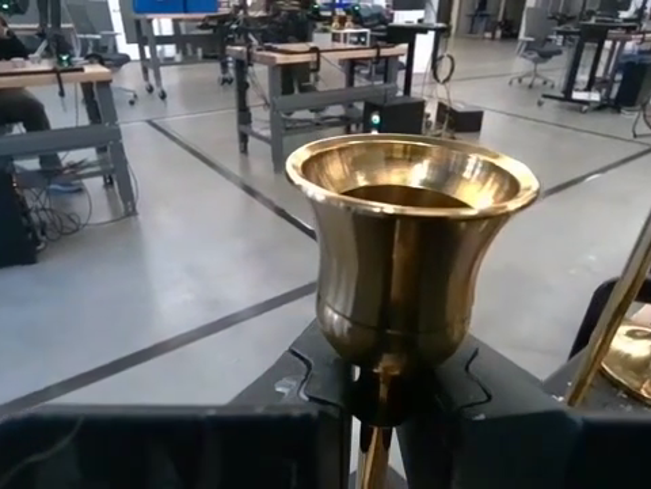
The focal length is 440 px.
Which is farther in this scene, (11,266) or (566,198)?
(566,198)

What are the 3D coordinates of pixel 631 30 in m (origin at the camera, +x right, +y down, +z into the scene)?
(3.277, -2.289, 4.659)

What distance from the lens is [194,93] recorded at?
531.1cm

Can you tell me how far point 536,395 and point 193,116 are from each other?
17.291 ft

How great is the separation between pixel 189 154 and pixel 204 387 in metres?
2.747

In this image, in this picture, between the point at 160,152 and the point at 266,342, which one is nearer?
the point at 266,342

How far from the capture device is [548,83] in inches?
214.97

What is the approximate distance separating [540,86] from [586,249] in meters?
3.957

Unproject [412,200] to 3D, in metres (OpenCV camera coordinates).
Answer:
(0.018, -0.009, 0.089)

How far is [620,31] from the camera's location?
468.9cm

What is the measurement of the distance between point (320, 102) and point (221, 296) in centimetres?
214.9

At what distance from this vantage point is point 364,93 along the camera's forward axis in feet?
12.275

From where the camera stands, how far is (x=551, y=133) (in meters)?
4.319

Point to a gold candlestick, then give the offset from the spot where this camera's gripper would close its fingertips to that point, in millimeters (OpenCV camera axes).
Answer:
(410,258), offset (1, -18, -49)

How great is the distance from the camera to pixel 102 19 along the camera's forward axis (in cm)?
447.4

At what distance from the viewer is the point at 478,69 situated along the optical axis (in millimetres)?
5550

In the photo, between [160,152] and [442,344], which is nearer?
[442,344]

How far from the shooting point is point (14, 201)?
2087 mm
